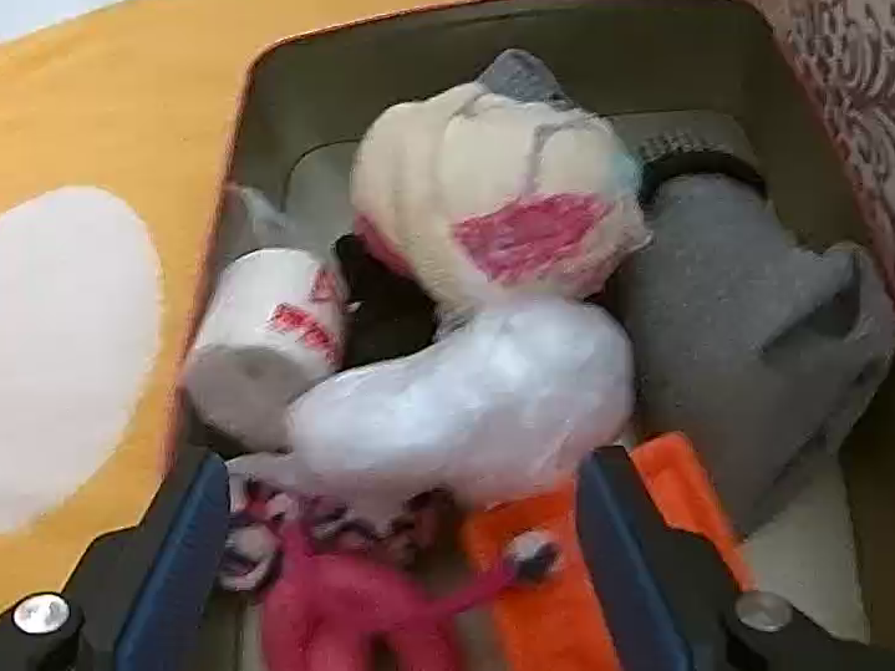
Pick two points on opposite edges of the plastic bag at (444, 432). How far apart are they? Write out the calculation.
True size ≈ 3.4 cm
Edge pixels: (410, 355), (478, 509)
Size in the image = sqrt((478 - 410)^2 + (509 - 355)^2) = 168 px
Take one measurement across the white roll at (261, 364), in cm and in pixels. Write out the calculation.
True size ≈ 5.2 cm
Edge pixels: (230, 439), (308, 253)
Size in the image = sqrt((308 - 230)^2 + (439 - 253)^2) = 202 px
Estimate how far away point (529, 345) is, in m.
0.147
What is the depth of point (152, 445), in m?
0.240
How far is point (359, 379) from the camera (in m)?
0.148
